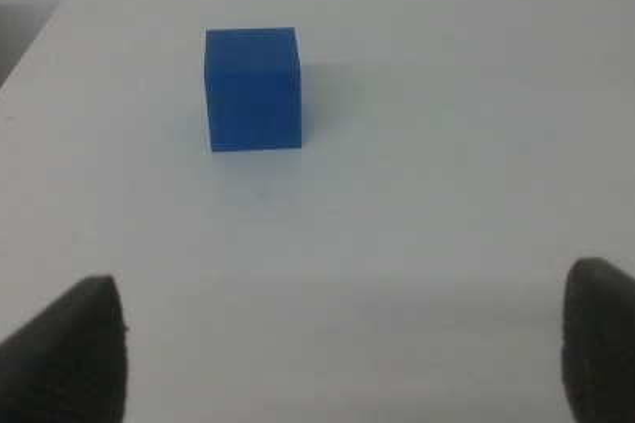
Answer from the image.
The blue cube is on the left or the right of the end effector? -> left
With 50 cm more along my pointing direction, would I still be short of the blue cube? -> no
